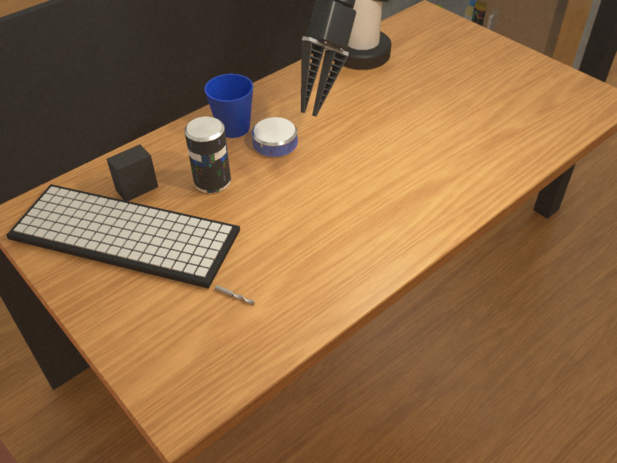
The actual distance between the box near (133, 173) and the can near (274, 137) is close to 26.3 cm.
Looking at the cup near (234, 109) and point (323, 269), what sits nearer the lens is point (323, 269).
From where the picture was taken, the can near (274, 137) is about 120.3 cm away.
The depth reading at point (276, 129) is 122.1 cm.
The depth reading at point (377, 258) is 104.1 cm.
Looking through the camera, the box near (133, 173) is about 111.0 cm away.
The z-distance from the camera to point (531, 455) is 177.6 cm.
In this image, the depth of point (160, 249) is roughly 103.7 cm.
